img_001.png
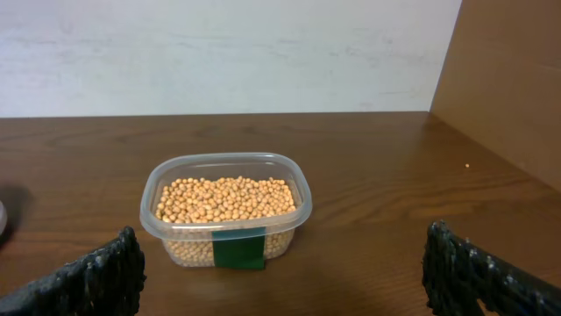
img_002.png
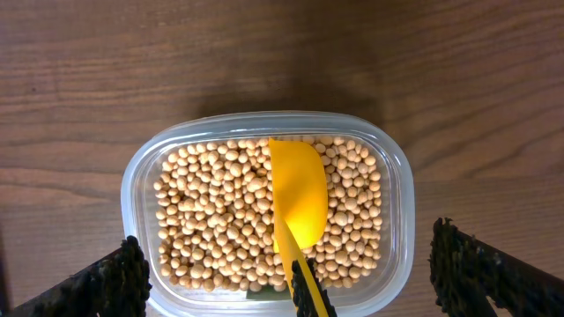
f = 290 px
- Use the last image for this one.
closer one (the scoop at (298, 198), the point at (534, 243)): The scoop at (298, 198)
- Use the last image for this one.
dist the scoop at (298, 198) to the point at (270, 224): 1.5 inches
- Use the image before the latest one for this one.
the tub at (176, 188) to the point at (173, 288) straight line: 3.7 inches
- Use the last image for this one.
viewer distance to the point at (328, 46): 8.4 inches
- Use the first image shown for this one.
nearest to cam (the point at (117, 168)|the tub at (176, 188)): The tub at (176, 188)
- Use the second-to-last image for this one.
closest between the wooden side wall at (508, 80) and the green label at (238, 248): The green label
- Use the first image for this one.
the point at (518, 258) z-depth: 12.2 inches
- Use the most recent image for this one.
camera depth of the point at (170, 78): 8.6 inches
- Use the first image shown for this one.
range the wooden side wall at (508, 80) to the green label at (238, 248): 21.9 inches
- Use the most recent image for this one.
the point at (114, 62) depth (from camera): 8.6 inches
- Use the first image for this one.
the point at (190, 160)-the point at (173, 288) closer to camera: The point at (173, 288)
